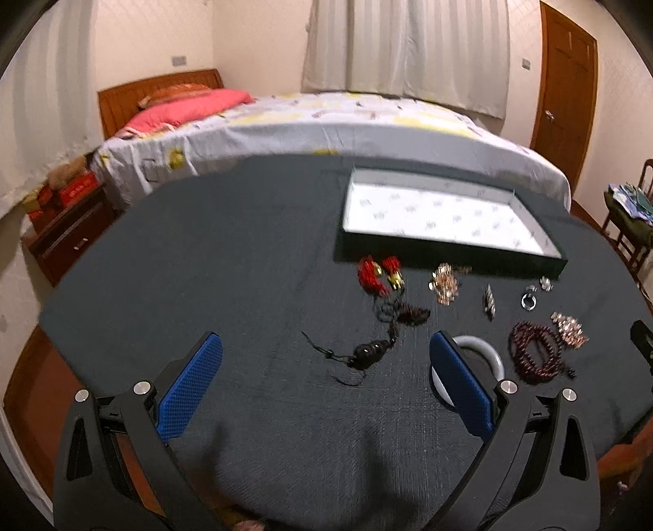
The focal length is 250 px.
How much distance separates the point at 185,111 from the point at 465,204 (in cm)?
128.5

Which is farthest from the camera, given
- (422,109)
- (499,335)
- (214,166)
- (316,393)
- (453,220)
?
(422,109)

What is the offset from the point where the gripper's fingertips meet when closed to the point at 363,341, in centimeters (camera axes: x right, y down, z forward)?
(3.1, 3.1, 7.7)

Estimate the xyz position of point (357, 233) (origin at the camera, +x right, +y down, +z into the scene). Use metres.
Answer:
(0.033, -0.032, 0.267)

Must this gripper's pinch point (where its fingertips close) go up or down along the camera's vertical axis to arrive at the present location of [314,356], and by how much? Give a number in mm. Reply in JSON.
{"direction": "down", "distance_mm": 41}

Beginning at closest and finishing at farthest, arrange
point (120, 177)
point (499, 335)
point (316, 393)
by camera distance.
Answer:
point (316, 393) → point (499, 335) → point (120, 177)

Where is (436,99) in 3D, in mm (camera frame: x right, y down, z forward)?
(840, -1265, 1502)

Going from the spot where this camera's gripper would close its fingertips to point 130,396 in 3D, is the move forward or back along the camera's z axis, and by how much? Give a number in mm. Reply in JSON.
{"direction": "back", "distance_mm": 75}

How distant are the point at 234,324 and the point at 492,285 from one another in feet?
0.934

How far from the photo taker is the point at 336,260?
0.938ft

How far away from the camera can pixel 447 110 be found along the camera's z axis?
1.420 meters

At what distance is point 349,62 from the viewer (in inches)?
57.93

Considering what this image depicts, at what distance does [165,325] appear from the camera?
0.700 ft

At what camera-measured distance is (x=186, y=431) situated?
0.139 m

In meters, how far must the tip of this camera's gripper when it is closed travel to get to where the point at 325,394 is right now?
0.075

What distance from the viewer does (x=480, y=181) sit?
53.4 centimetres

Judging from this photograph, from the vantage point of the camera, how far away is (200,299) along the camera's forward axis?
0.791ft

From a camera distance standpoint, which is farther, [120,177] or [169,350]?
[120,177]

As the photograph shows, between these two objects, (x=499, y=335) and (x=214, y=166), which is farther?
(x=214, y=166)

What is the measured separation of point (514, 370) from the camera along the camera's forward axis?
16.8 centimetres

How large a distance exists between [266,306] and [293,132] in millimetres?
603

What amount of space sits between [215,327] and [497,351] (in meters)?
0.267

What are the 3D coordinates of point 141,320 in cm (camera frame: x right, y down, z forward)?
(-20.2, 6.2, 21.4)

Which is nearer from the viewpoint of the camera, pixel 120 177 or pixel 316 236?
pixel 316 236

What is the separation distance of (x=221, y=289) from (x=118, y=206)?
118.0cm

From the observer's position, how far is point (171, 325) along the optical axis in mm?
213

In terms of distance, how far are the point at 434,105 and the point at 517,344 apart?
1.952 metres
